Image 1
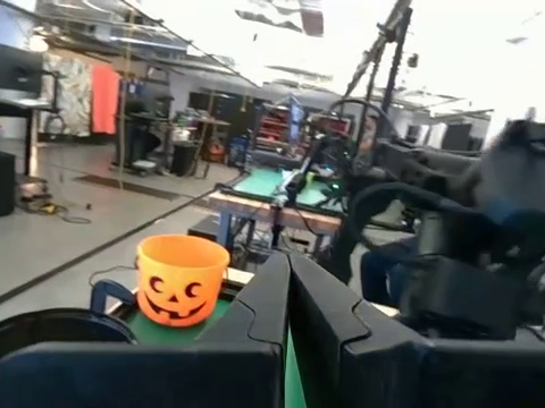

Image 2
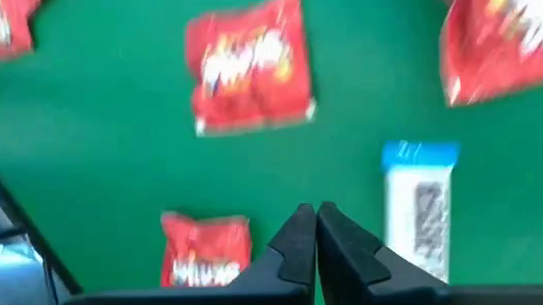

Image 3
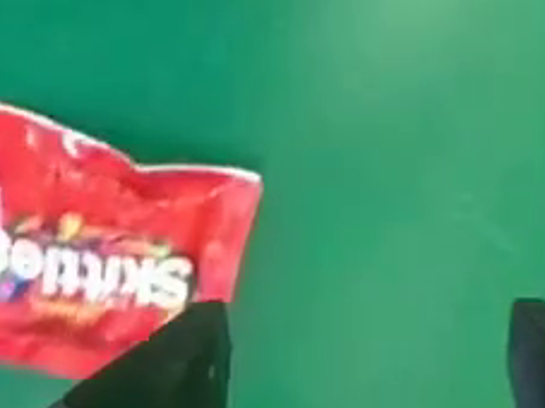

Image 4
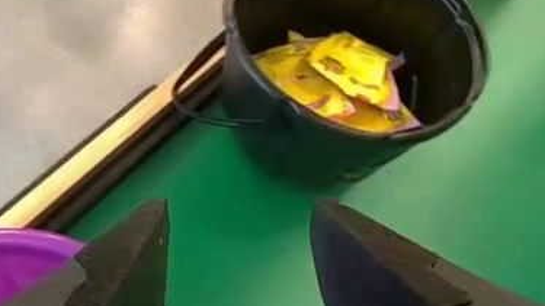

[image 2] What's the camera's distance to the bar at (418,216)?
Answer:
0.16 meters
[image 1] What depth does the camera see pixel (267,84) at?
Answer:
5.43 meters
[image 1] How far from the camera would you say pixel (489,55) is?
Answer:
4.90 meters
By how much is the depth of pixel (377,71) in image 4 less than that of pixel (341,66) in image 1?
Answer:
4.83 meters
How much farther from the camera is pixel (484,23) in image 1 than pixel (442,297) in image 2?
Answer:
4.76 meters
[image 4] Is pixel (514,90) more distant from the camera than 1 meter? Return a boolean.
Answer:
false
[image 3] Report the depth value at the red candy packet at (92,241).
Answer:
0.22 meters
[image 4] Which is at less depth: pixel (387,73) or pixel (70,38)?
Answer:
pixel (387,73)
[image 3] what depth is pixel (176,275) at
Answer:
0.22 meters
